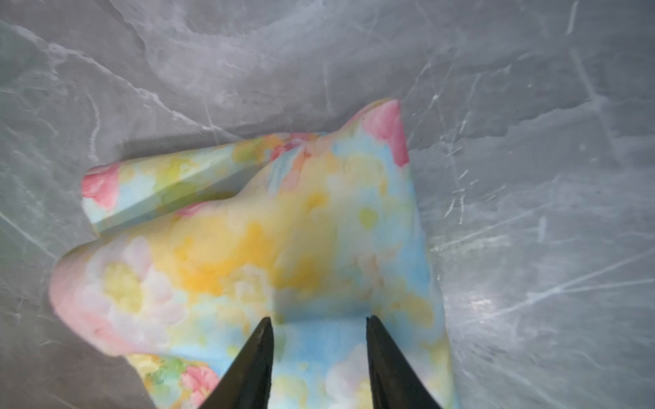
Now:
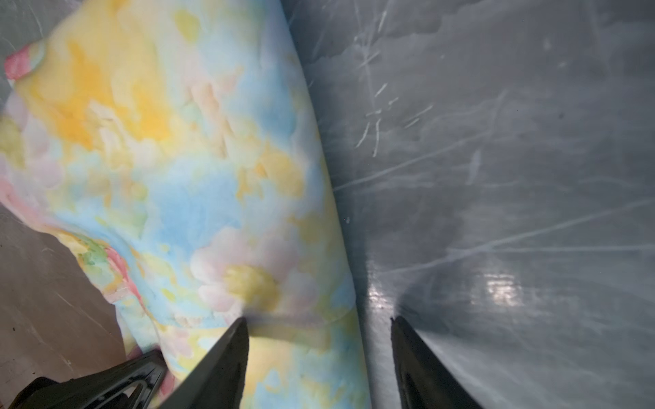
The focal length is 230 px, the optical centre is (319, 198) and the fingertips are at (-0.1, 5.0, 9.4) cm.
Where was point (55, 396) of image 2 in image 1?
out of view
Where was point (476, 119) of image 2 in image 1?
[539, 195]
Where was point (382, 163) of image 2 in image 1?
[468, 228]
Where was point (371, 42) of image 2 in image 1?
[454, 140]
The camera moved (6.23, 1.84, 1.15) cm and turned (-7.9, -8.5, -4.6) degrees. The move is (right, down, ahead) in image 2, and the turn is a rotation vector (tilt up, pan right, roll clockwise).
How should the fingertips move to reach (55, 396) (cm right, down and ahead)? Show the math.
Match in image 1: out of view, so can't triangulate
Depth by eye ≈ 14.5 cm
Right of the camera ≈ -16.7 cm
Down from the camera ≈ 11.8 cm
Offset = (right, down, depth) − fingertips = (-16.7, 11.8, 14.5) − (-0.1, 5.0, 9.4) = (-16.6, 6.8, 5.1) cm
Would the fingertips close on that exact spot? no
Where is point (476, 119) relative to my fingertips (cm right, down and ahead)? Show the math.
Match in image 1: (539, 195)
Lens distortion: small
Corrected for the turn = (539, 195) rotated by (7.9, 8.5, 4.6) degrees = (618, 182)
Disparity in x = 618 − 476 = 142 px
Pixels from centre = 618 − 319 = 299 px
Depth = (focal length × move right − pixels from centre × move ahead) ÷ disparity = (230 × 6.23 − 299 × 1.15) ÷ 142 = (1432.9 − 343.85) ÷ 142 = 1089.05 ÷ 142 = 7.7 cm
Right of the camera = (x − centre x) × depth ÷ focal length = (476 − 319) × 7.7 ÷ 230 = 5.3 cm
Down from the camera = (y − centre y) × depth ÷ focal length = (119 − 198) × 7.7 ÷ 230 = -2.6 cm
Offset = (right, down, depth) − fingertips = (5.3, -2.6, 7.7) − (-0.1, 5.0, 9.4) = (5.4, -7.6, -1.7) cm
Would the fingertips close on that exact spot? no
